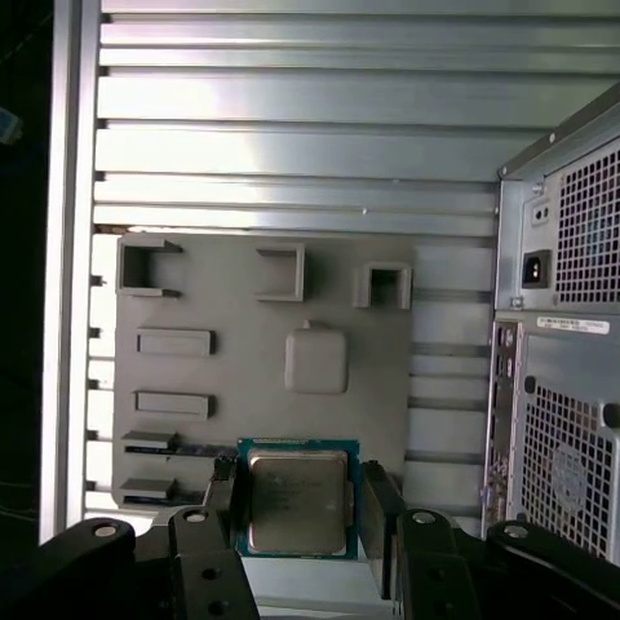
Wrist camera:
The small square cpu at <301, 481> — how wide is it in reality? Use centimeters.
3.2
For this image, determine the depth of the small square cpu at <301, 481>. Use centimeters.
15.4
